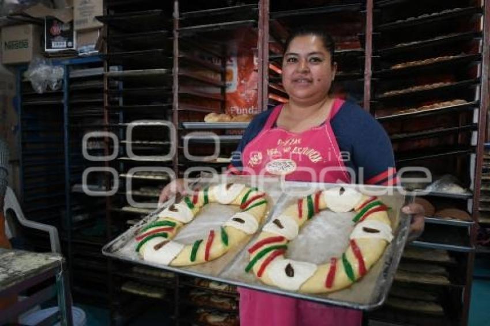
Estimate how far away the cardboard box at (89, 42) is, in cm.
303.3
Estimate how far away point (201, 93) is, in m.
2.678
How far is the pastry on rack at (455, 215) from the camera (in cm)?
196.5
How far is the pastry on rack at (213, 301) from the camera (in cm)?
259.8
